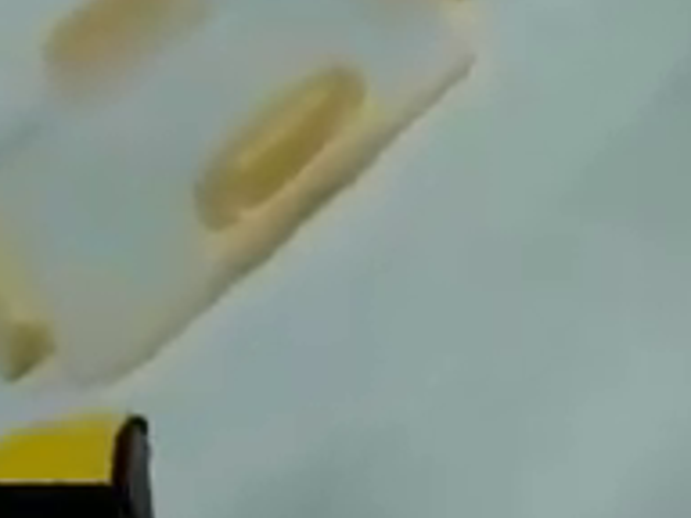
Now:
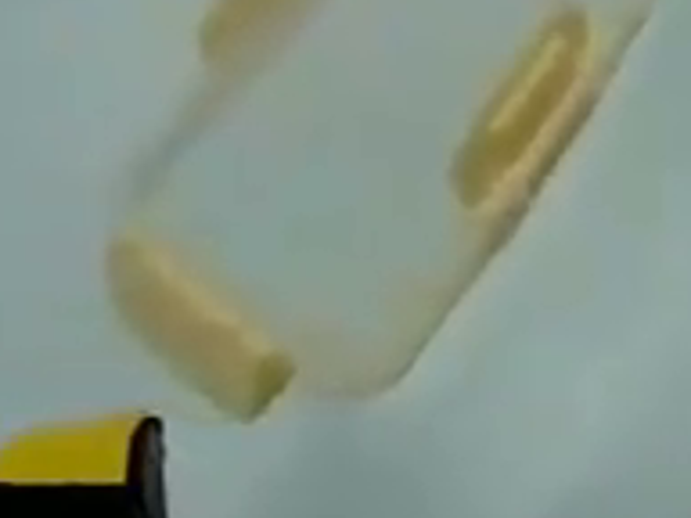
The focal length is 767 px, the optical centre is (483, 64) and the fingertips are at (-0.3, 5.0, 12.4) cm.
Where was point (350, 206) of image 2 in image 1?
[135, 218]
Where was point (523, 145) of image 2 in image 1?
[277, 185]
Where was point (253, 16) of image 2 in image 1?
[104, 37]
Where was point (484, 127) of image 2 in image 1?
[226, 162]
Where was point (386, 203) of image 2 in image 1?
[164, 219]
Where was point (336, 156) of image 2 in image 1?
[137, 172]
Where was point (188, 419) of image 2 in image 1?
out of view
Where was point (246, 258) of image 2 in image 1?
[43, 248]
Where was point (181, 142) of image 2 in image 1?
[23, 140]
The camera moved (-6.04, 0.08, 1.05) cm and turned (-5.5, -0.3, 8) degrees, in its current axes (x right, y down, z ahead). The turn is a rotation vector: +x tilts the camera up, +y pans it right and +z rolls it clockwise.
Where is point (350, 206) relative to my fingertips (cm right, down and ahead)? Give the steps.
Same point in image 1: (135, 218)
Lens distortion: too large to triangulate
Depth by eye ≈ 20.5 cm
Right of the camera = (x − centre x) × depth ÷ focal length = (350 − 483) × 20.5 ÷ 767 = -3.6 cm
Down from the camera = (y − centre y) × depth ÷ focal length = (206 − 64) × 20.5 ÷ 767 = 3.8 cm
From the fingertips = (right, down, depth) − fingertips = (-3.6, 3.8, 20.5) − (-0.3, 5.0, 12.4) = (-3.3, -1.2, 8.1) cm
If I closed now, would that point be between the fingertips? no
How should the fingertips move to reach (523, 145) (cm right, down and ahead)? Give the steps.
Same point in image 1: (277, 185)
Lens distortion: small
Corrected for the turn = (277, 185) rotated by (5.5, 0.3, -8) degrees = (297, 137)
Disparity in x = 297 − 523 = -226 px
Pixels from centre = 297 − 483 = -186 px
Depth = (focal length × move right − pixels from centre × move ahead) ÷ disparity = (767 × (-6.04) − (-186) × 1.05) ÷ (-226) = (-4632.68 − (-195.3)) ÷ (-226) = -4437.38 ÷ (-226) = 19.6 cm
Right of the camera = (x − centre x) × depth ÷ focal length = (523 − 483) × 19.6 ÷ 767 = 1.0 cm
Down from the camera = (y − centre y) × depth ÷ focal length = (145 − 64) × 19.6 ÷ 767 = 2.1 cm
From the fingertips = (right, down, depth) − fingertips = (1.0, 2.1, 19.6) − (-0.3, 5.0, 12.4) = (1.3, -2.9, 7.2) cm
If I closed now, would that point be between the fingertips? no
